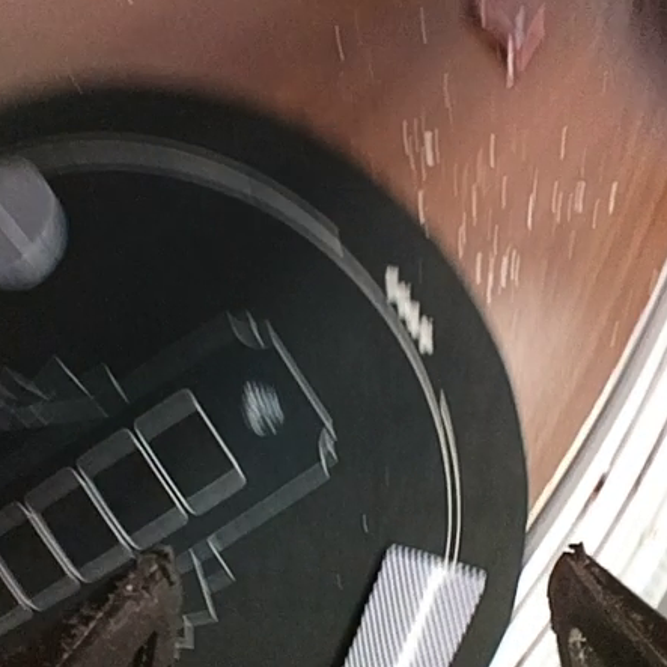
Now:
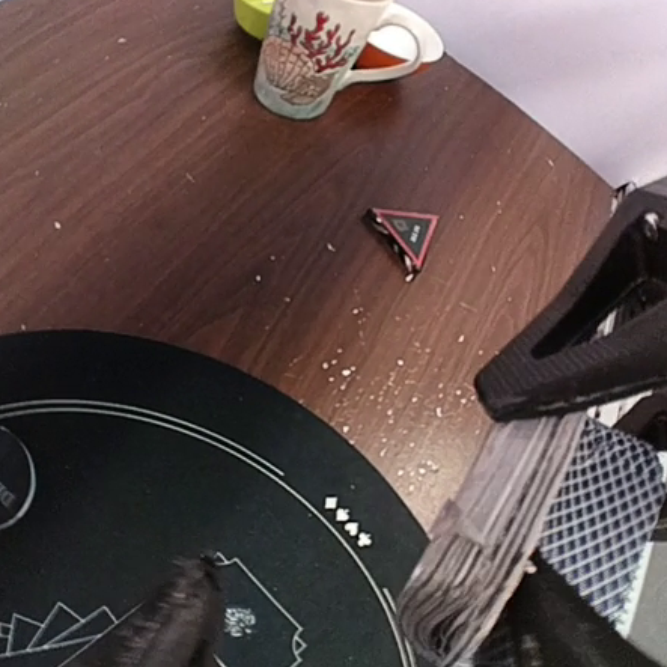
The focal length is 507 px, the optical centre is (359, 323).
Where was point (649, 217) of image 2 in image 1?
moved
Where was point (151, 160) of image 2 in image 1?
out of view
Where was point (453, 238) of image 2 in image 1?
[563, 49]
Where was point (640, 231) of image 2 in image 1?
moved
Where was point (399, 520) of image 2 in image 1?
[468, 325]
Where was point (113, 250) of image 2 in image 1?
[184, 11]
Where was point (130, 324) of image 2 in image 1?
[192, 79]
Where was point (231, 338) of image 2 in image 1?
[302, 100]
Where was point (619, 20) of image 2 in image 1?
out of view
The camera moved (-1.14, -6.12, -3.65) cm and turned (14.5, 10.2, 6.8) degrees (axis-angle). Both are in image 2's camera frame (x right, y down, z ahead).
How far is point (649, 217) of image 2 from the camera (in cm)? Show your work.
Match in image 1: it moved, so can't triangulate
Estimated depth ~ 11.3 cm
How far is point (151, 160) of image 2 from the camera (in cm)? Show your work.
Match in image 1: out of view, so can't triangulate
Estimated depth ~ 35.9 cm
